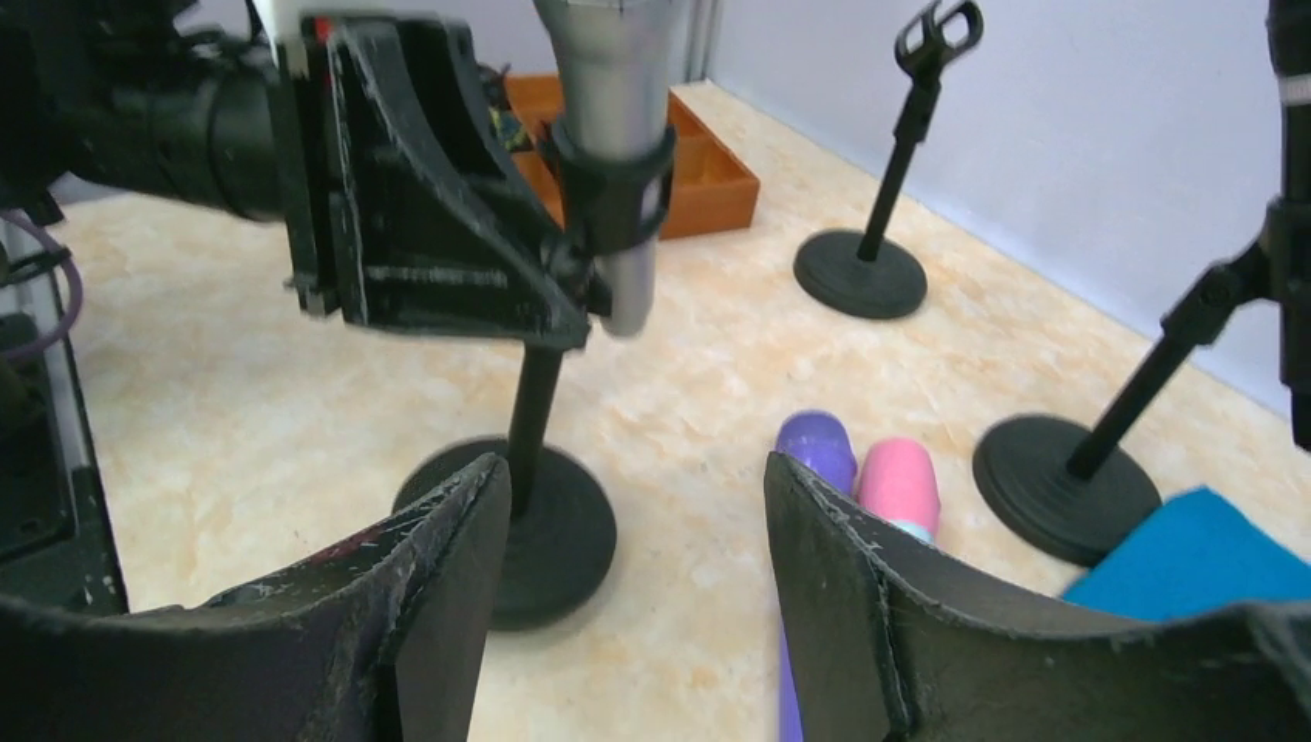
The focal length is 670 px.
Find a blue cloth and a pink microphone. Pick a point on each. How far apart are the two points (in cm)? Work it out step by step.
Blue cloth: at (1194, 563), depth ≈ 36.8 cm
Pink microphone: at (898, 483), depth ≈ 36.7 cm
Difference in the image plane ≈ 17.2 cm
Depth difference = 36.8 - 36.7 = 0.1 cm
Distance = √(difference in the image plane² + depth difference²) = √(17.2² + 0.1²) = 17.2 cm
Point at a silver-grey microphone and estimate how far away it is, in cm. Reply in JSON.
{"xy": [612, 34], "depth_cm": 17.6}
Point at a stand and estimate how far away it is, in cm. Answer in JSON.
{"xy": [561, 537], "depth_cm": 33.1}
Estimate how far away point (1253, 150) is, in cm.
49.5
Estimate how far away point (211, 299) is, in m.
0.48
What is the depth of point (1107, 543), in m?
0.38
